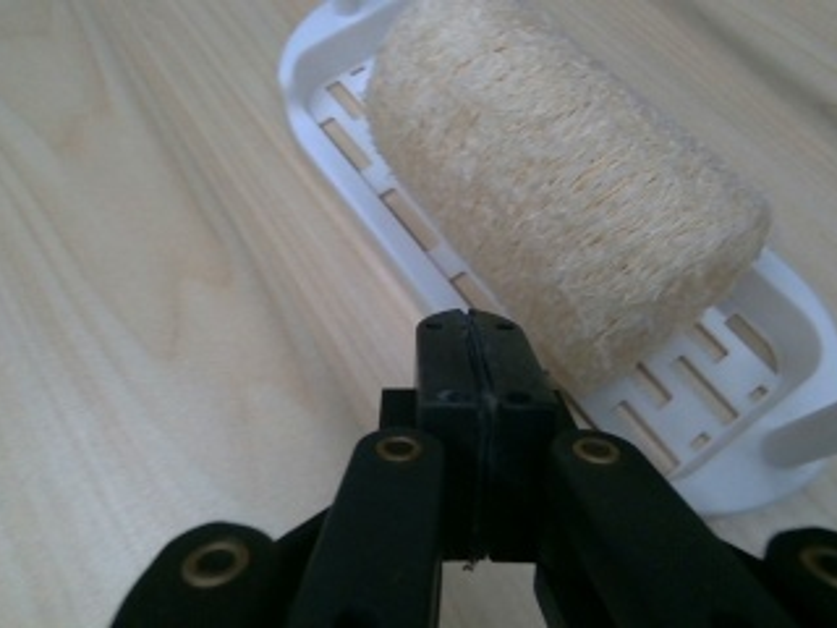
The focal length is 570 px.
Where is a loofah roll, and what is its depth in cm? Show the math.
Position in the image: (595, 215)
Opposite edges: (460, 256), (626, 89)
Apparent size = sqrt((626 - 460)^2 + (256 - 89)^2) = 235 px
True size: about 4.6 cm
Distance from the camera = focal length * true size / apparent size = 570 * 4.6 / 235 = 11.2 cm
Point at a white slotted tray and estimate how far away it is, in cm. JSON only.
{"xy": [749, 372], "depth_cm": 12.9}
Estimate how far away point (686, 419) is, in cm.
12.6
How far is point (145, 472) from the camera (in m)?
0.131
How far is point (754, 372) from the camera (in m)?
0.129
